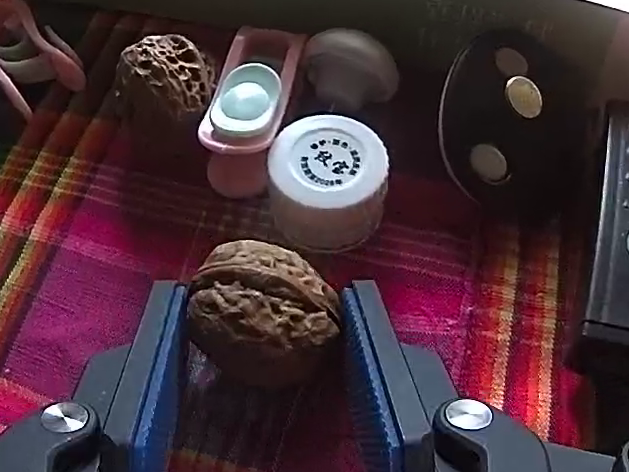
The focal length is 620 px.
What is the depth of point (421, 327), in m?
0.125
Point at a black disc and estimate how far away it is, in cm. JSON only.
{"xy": [498, 115], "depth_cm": 13.3}
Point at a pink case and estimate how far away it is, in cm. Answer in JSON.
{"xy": [250, 110], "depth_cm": 14.0}
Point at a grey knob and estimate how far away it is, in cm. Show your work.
Position in the image: (348, 62)
Edges: (301, 73), (398, 73)
Apparent span = 398 - 301 = 97 px
Actual span ≈ 2.4 cm
Distance = focal length * actual span / apparent span = 620 * 2.4 / 97 = 15.3 cm
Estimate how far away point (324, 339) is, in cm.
10.9
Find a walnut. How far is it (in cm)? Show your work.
Position in the image: (263, 315)
Edges: (199, 267), (321, 361)
Apparent span = sqrt((321 - 199)^2 + (361 - 267)^2) = 154 px
Actual span ≈ 2.9 cm
Distance = focal length * actual span / apparent span = 620 * 2.9 / 154 = 11.7 cm
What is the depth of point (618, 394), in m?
0.107
